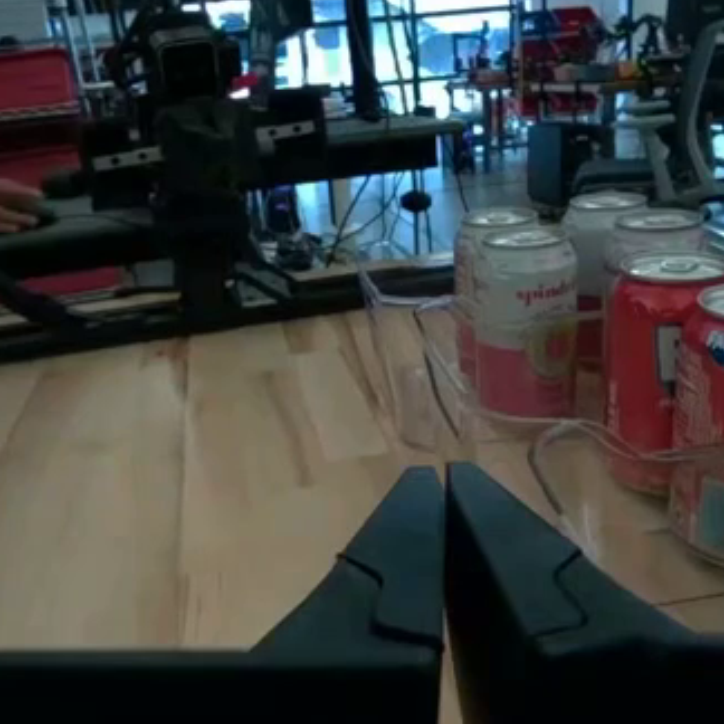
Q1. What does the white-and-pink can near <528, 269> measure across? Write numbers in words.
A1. Six centimetres

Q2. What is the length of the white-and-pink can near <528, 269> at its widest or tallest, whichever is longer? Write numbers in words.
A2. Twelve centimetres

